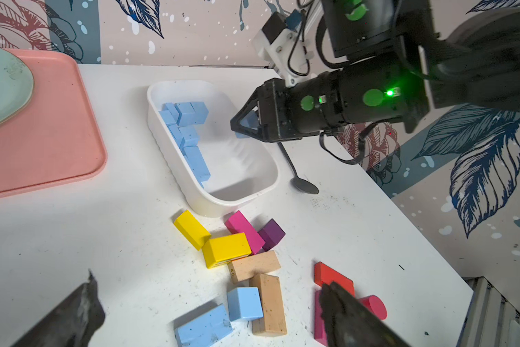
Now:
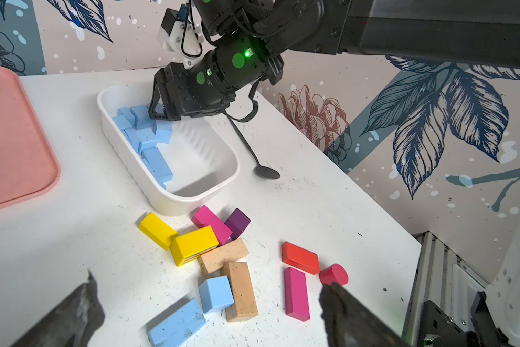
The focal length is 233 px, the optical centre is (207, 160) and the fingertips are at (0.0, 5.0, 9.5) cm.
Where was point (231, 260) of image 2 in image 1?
[261, 271]
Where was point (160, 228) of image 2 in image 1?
[195, 227]
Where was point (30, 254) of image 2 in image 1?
[75, 232]
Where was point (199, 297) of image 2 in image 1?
[227, 304]
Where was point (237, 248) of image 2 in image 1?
[269, 260]
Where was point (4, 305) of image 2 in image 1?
[49, 277]
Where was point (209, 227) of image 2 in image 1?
[242, 234]
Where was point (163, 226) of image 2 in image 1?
[198, 226]
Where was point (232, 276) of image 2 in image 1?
[263, 288]
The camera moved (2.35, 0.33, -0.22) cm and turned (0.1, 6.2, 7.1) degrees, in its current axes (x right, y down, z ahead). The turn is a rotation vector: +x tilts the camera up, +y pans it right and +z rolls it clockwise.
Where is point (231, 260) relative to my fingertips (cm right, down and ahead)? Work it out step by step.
In image 1: (261, 271)
Lens distortion: small
With the camera's turn undone = (261, 271) rotated by (-0.1, -6.2, -7.1) degrees = (248, 263)
Parallax in x = 248 - 231 = 17 px
Pixels from centre = 248 - 207 = 41 px
Depth = (focal length × move right - pixels from centre × move ahead) / parallax = (233 × 2.35 - 41 × (-0.22)) / 17 = (547.55 - (-9.02)) / 17 = 556.57 / 17 = 32.7 cm
Right of the camera ≈ 3.3 cm
Down from the camera ≈ 13.1 cm
From the fingertips = (right, down, depth) - fingertips = (3.3, 13.1, 32.7) - (0.0, 5.0, 9.5) = (3.3, 8.1, 23.2) cm
Between the fingers? no
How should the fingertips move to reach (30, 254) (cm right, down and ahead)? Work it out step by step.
In image 1: (75, 232)
Lens distortion: small
With the camera's turn undone = (75, 232) rotated by (-0.1, -6.2, -7.1) degrees = (50, 256)
Parallax in x = 50 - 30 = 20 px
Pixels from centre = 50 - 207 = -157 px
Depth = (focal length × move right - pixels from centre × move ahead) / parallax = (233 × 2.35 - (-157) × (-0.22)) / 20 = (547.55 - 34.54) / 20 = 513.01 / 20 = 25.7 cm
Right of the camera ≈ -19.7 cm
Down from the camera ≈ 9.7 cm
From the fingertips = (right, down, depth) - fingertips = (-19.7, 9.7, 25.7) - (0.0, 5.0, 9.5) = (-19.7, 4.7, 16.2) cm
Between the fingers? no
